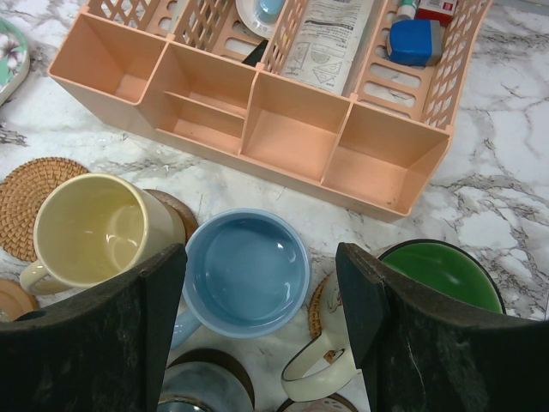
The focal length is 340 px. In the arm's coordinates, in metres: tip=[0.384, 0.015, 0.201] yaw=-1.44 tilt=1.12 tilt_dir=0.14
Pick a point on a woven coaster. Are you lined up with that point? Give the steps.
Woven coaster: pixel (27, 186)
Where the gripper would land, going straight down: (266, 270)
Offset right in the picture ≈ -0.241 m
Offset up in the picture ≈ 0.084 m
Picture right, in the arm's axes = (cos(yaw), sin(yaw)) = (cos(-1.44), sin(-1.44)) = (0.130, -0.991)
Picture up, in the arm's axes = (-sin(yaw), cos(yaw)) = (0.991, 0.130)
Move = offset right · picture right + offset up · picture up = -0.241 · (0.130, -0.991) + 0.084 · (0.991, 0.130) = (0.052, 0.250) m
Goal = tip + move = (0.384, 0.015) + (0.052, 0.250) = (0.436, 0.265) m
Distance to move = √(0.052² + 0.250²) = 0.255 m
Lined up (within 0.02 m)? 0.255 ≥ 0.02, so no
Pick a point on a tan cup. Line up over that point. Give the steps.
Tan cup: pixel (98, 227)
Where the gripper would land, going straight down: (266, 270)
Offset right in the picture ≈ -0.151 m
Offset up in the picture ≈ 0.038 m
Picture right, in the arm's axes = (cos(yaw), sin(yaw)) = (cos(-1.44), sin(-1.44)) = (0.130, -0.991)
Picture up, in the arm's axes = (-sin(yaw), cos(yaw)) = (0.991, 0.130)
Move = offset right · picture right + offset up · picture up = -0.151 · (0.130, -0.991) + 0.038 · (0.991, 0.130) = (0.018, 0.155) m
Goal = tip + move = (0.384, 0.015) + (0.018, 0.155) = (0.402, 0.170) m
Distance to move = √(0.018² + 0.155²) = 0.156 m
Lined up before moving (within 0.02 m)? 0.156 ≥ 0.02, so no
